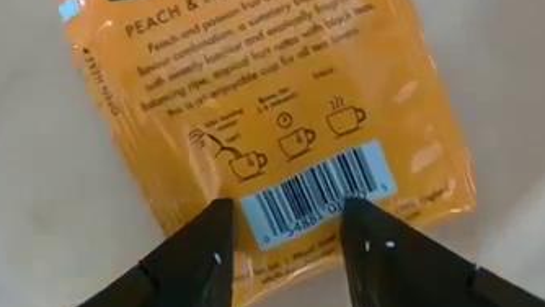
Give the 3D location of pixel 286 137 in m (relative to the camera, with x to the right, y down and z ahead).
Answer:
(0.002, -0.003, 0.086)

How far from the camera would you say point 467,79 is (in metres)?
0.09

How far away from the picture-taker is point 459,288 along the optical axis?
0.07 meters

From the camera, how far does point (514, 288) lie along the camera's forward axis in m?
0.07

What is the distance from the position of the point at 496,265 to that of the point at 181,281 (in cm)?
5.6

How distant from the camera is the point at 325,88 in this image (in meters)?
0.09

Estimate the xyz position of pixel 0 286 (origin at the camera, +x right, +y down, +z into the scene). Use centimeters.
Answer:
(-4.5, 2.2, 8.5)

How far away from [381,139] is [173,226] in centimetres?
3.7

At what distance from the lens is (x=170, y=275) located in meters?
0.07

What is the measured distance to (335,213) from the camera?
3.50 inches

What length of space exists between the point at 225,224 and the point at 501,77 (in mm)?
51

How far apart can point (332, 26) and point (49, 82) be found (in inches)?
1.81

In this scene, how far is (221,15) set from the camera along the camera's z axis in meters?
0.08

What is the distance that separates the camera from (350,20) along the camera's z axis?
8.3 centimetres

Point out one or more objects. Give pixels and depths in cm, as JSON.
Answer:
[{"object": "orange sachet", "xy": [266, 79], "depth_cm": 8.5}]
